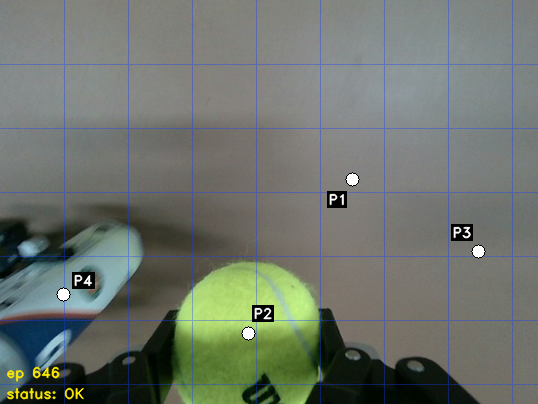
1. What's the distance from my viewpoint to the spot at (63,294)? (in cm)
26 cm
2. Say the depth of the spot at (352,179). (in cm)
36 cm
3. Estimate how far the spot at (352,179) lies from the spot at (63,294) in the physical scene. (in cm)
30 cm
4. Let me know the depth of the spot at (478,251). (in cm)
38 cm
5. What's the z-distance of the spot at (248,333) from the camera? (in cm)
12 cm
